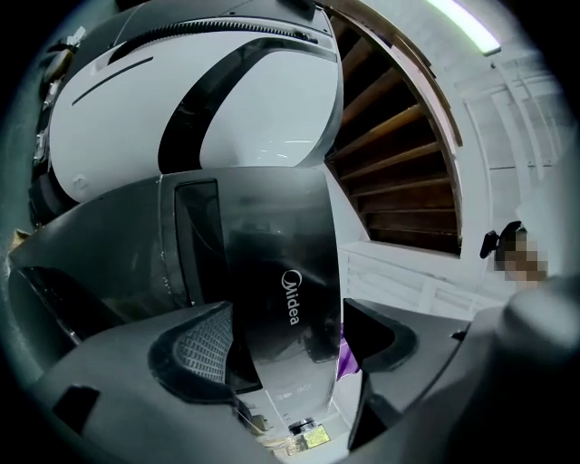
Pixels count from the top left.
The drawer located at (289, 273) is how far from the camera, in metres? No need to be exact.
0.10
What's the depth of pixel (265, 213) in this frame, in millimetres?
93
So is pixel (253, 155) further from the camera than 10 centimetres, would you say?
Yes
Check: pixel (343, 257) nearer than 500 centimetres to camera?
Yes
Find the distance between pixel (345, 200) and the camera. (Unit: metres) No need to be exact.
1.72
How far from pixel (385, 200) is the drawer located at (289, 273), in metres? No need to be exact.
1.71
